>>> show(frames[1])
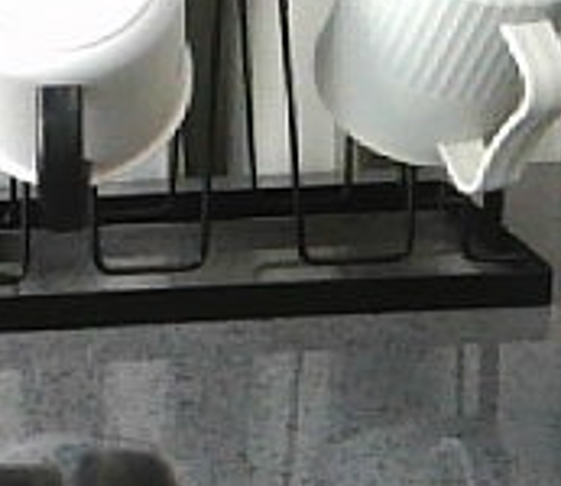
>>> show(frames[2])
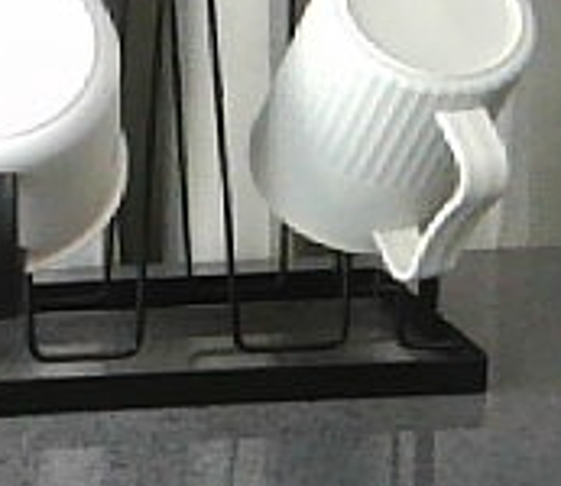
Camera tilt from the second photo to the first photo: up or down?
down
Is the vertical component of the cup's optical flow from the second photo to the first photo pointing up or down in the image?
up
